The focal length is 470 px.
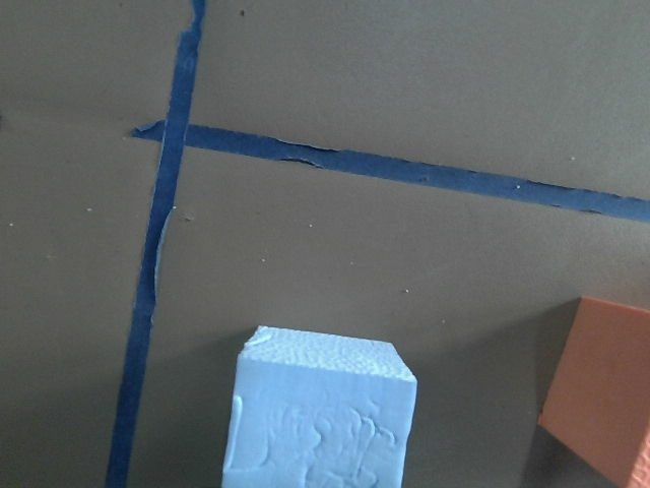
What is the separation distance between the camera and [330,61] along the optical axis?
0.683 ft

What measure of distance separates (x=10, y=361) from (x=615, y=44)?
0.305m

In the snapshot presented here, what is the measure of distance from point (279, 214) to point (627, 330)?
14.4 centimetres

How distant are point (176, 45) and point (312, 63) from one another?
6.1cm

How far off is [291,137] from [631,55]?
0.511 ft

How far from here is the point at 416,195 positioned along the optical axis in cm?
20.9

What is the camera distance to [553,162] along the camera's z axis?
20.9 centimetres

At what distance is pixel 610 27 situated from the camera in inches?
8.20

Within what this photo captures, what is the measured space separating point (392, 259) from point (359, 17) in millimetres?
108

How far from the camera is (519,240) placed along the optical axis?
209 mm

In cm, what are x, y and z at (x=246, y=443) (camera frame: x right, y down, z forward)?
(-2.6, 6.4, 15.0)

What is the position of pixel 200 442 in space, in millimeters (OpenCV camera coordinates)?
(-56, 89, 209)

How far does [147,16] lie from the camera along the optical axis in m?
0.208

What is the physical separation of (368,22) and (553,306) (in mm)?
150

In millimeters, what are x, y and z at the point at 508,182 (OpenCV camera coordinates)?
(81, -27, 209)

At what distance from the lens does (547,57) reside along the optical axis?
0.683 ft

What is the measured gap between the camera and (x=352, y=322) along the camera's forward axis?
209mm

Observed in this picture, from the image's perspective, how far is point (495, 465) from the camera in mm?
209
